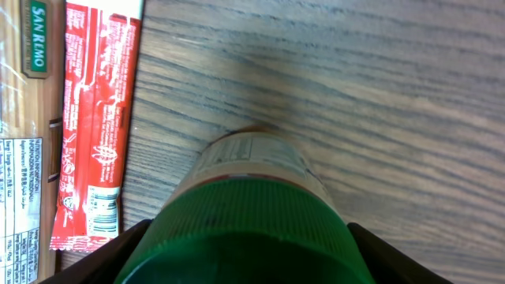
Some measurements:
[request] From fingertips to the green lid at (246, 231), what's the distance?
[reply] I'd put it at 0.042 meters.
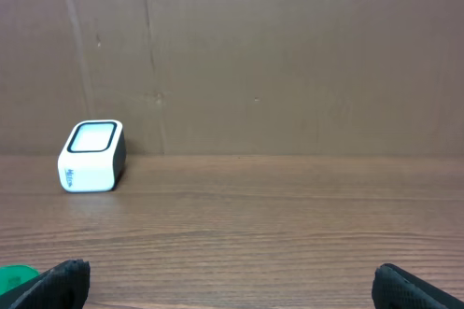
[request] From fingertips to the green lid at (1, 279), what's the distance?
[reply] I'd put it at 0.224 meters.
